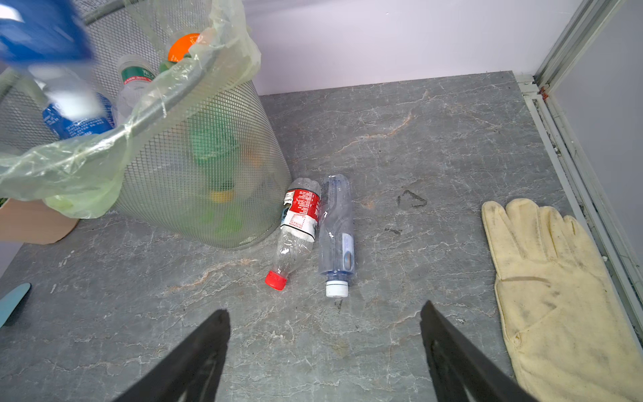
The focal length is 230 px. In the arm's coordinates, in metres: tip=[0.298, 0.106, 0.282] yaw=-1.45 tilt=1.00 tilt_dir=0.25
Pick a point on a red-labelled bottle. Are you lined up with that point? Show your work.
Red-labelled bottle: at (299, 229)
Where the gripper would land if lowered vertically: (358, 330)
Error right in the picture ≈ -0.080 m
Error up in the picture ≈ 0.129 m
Picture right, in the arm's axes = (cos(yaw), sin(yaw)) = (cos(-1.45), sin(-1.45)) = (0.121, -0.993)
Picture up, in the arm's axes = (-sin(yaw), cos(yaw)) = (0.993, 0.121)
Move = error right × picture right + error up × picture up = -0.080 × (0.121, -0.993) + 0.129 × (0.993, 0.121) = (0.118, 0.095) m
Goal = tip + move = (0.298, 0.106) + (0.118, 0.095) = (0.416, 0.201) m
Length of the move = √(0.118² + 0.095²) = 0.151 m
Lined up (within 0.02 m)? 0.151 ≥ 0.02, so no
